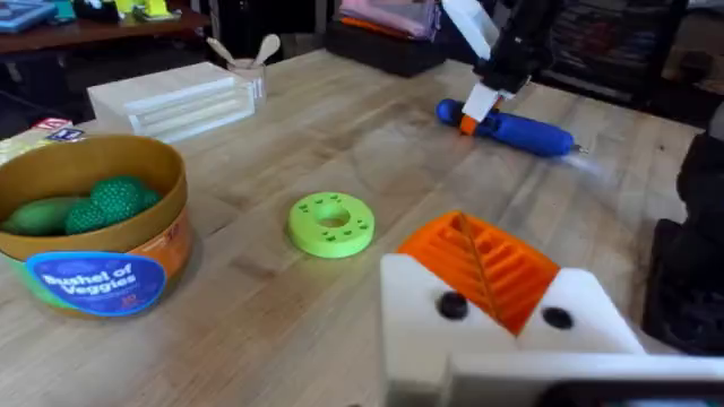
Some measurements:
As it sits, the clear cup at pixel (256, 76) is 6 centimeters tall.
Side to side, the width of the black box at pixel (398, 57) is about 6 centimeters.
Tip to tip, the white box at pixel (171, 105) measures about 21 centimeters.
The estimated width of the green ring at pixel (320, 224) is 9 centimeters.
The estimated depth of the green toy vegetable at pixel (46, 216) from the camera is 30 centimeters.
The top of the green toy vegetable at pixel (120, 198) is 11 centimeters above the tabletop.
